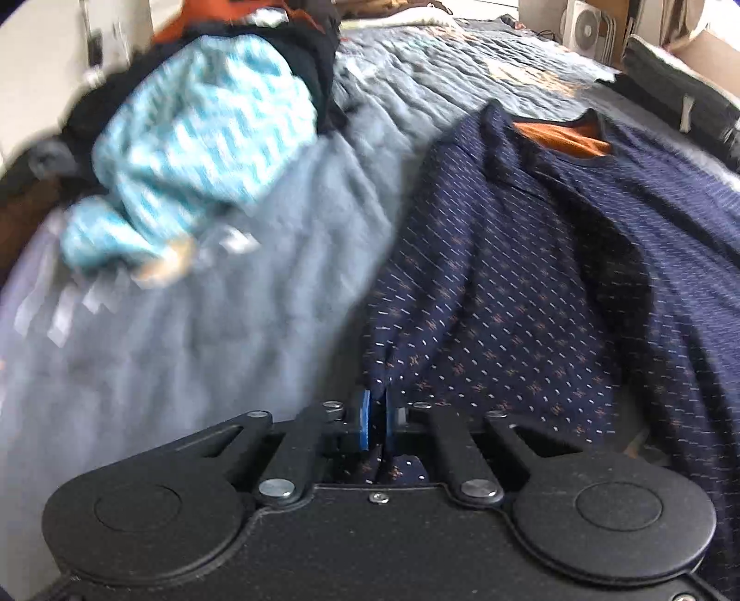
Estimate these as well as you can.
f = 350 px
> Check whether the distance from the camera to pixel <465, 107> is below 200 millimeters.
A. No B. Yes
A. No
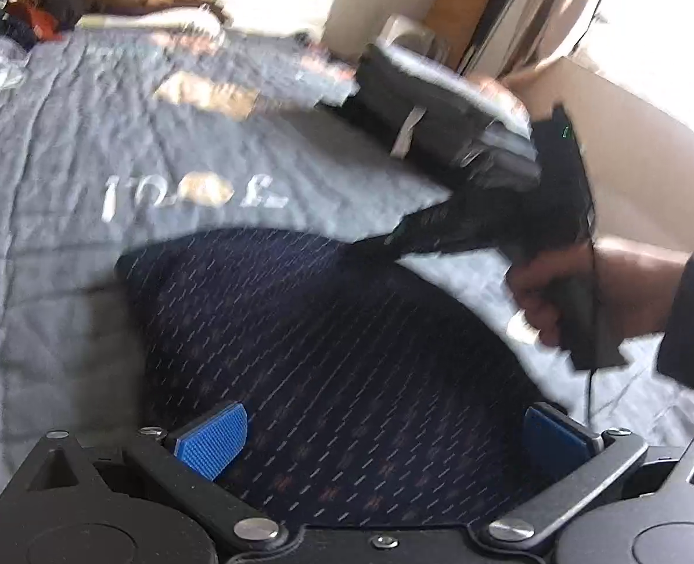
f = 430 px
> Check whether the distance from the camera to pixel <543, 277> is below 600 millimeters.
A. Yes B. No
A. Yes
